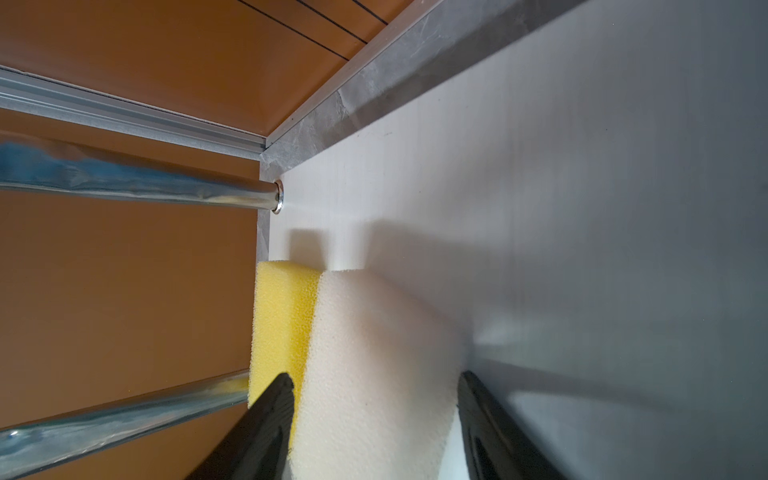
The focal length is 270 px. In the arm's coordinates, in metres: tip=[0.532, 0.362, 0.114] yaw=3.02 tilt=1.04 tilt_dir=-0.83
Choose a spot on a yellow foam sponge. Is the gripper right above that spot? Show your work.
Yellow foam sponge: at (286, 282)
Where the gripper would land: (424, 368)
Gap right in the picture: about -0.087 m
Gap up in the picture: about 0.031 m
Picture right, in the arm's axes = (cos(yaw), sin(yaw)) = (cos(3.02), sin(3.02)) = (-0.993, 0.121)
Picture up, in the arm's axes = (-sin(yaw), cos(yaw)) = (-0.121, -0.993)
Move = gap right * picture right + gap up * picture up = -0.087 * (-0.993, 0.121) + 0.031 * (-0.121, -0.993) = (0.083, -0.041) m
New position = tip + move = (0.532, 0.362) + (0.083, -0.041) = (0.615, 0.321) m
Length of the move = sqrt(0.083^2 + (-0.041)^2) = 0.093 m
Lined up (within 0.02 m)? 0.093 >= 0.02, so no
